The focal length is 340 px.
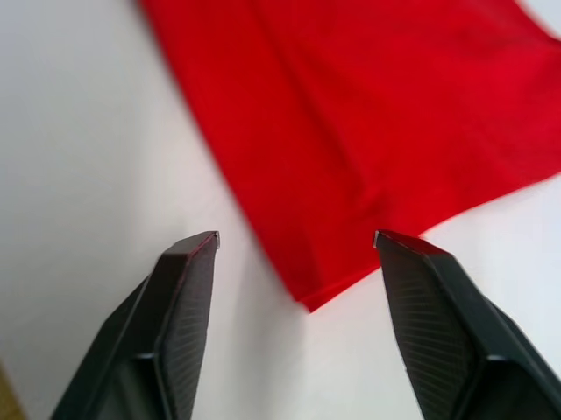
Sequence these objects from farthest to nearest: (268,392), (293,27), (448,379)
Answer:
(293,27) → (268,392) → (448,379)

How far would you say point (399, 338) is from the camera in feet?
0.280

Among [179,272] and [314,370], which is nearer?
[179,272]

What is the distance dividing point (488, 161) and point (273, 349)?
13.7cm

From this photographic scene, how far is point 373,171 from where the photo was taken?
14.4 cm

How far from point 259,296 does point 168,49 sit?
0.105m

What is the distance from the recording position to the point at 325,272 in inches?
4.81

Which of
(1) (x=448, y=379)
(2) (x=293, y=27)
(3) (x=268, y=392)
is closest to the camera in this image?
(1) (x=448, y=379)

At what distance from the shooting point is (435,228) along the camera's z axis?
0.146 meters

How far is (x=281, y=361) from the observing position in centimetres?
11.2

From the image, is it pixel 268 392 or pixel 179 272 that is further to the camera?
pixel 268 392

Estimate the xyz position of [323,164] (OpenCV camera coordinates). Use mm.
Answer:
(17, -18, 140)

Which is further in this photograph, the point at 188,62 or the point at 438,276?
the point at 188,62

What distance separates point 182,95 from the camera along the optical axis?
135mm

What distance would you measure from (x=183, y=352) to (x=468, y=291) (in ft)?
0.181

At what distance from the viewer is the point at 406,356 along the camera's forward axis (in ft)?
0.265

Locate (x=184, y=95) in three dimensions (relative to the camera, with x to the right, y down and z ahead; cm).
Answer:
(-3.8, -4.4, 13.5)

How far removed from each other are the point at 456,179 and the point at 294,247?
9.0 cm

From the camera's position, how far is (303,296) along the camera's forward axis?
119mm

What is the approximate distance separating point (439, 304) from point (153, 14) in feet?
0.482

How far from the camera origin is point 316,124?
5.74 inches

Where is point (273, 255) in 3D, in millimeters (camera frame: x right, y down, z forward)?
(-2, 17, 122)

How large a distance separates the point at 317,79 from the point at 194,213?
83 millimetres
